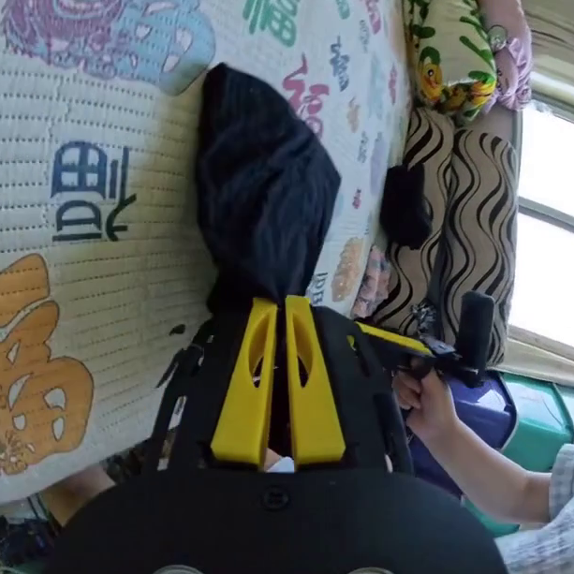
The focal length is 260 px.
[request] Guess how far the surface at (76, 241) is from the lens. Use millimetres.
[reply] The surface at (76, 241) sits about 150 millimetres away.
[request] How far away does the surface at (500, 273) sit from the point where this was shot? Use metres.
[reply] Somewhere near 0.947 metres.
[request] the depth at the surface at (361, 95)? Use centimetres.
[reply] It's roughly 45.5 centimetres from the lens.
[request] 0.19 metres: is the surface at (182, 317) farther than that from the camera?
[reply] yes
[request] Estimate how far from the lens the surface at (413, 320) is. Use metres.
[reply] Depth: 1.126 metres.
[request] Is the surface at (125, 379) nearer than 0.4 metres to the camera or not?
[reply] yes
